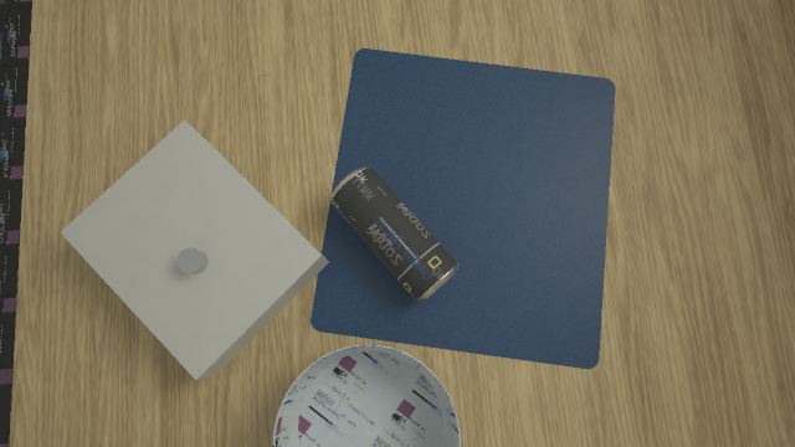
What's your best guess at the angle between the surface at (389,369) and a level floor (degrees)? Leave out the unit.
0
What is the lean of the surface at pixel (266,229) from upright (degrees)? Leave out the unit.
90
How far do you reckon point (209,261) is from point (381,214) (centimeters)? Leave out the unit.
16
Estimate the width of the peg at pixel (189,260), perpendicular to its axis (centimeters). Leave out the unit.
2
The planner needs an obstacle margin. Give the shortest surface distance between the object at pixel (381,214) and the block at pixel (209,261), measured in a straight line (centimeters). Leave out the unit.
4
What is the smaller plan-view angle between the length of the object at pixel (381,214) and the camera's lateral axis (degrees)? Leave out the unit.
49
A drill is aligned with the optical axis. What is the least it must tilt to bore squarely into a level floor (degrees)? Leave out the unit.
11
